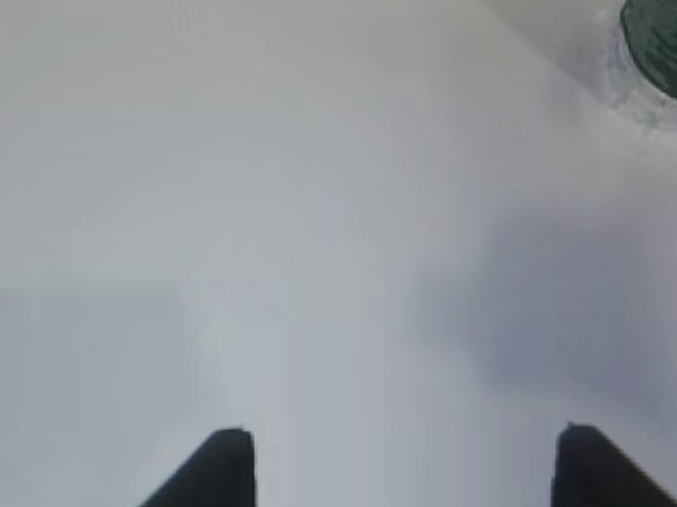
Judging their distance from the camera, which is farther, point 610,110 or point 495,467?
point 610,110

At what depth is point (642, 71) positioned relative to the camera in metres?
0.297

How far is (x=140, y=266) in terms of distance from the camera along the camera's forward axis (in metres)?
0.309

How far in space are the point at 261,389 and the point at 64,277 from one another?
0.083 metres

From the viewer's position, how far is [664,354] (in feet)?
0.969

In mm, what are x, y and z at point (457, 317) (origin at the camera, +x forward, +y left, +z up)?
(301, -44, -23)

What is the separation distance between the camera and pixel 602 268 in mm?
305

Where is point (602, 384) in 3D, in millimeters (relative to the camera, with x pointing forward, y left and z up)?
(293, -95, -47)

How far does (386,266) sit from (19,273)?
133 millimetres

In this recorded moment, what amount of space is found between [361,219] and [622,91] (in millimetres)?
113

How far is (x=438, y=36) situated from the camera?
13.18 inches

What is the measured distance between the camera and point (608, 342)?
29.7 centimetres

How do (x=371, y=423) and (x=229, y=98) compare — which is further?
(x=229, y=98)

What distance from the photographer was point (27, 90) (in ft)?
1.082

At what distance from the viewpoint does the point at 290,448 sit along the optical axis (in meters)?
0.289

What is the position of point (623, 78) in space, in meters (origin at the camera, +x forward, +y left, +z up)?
(0.312, -0.108, 0.067)

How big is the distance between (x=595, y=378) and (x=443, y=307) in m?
0.060

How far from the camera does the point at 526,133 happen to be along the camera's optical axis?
321mm

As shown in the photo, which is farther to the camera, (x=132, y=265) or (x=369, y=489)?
(x=132, y=265)

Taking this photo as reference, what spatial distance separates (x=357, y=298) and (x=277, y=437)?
0.187 feet

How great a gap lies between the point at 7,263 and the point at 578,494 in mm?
257
